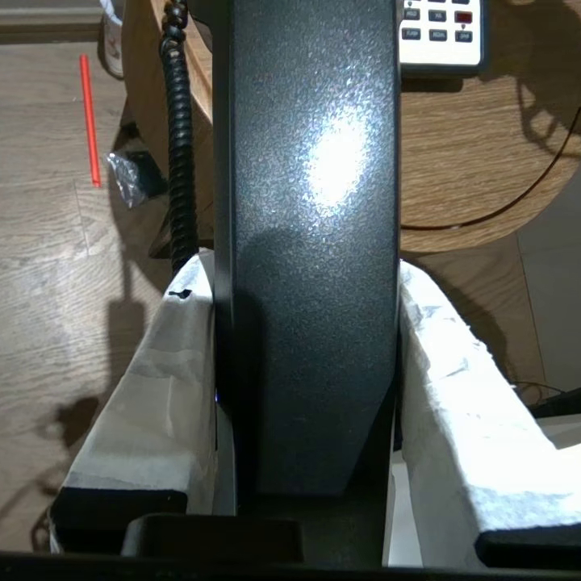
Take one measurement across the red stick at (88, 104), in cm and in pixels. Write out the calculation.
True span: about 23.7 cm
Endpoints: (83, 54), (97, 187)
Span in pixels = sqrt((97 - 83)^2 + (187 - 54)^2) = 134 px
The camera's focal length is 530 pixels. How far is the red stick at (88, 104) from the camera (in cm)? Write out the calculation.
Depth = focal length * true span / span in pixels = 530 * 23.7 / 134 = 93.7 cm
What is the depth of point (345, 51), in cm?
8.9
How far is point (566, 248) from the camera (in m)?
1.030
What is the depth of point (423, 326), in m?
0.089
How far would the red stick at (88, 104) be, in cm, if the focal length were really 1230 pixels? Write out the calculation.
Depth = focal length * true span / span in pixels = 1230 * 23.7 / 134 = 217.5 cm
